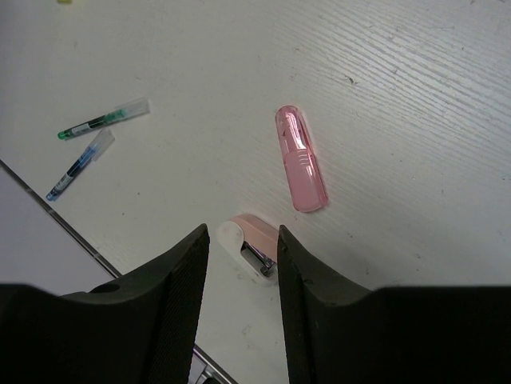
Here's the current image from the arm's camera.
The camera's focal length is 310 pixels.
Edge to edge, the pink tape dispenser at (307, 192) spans 24 millimeters.
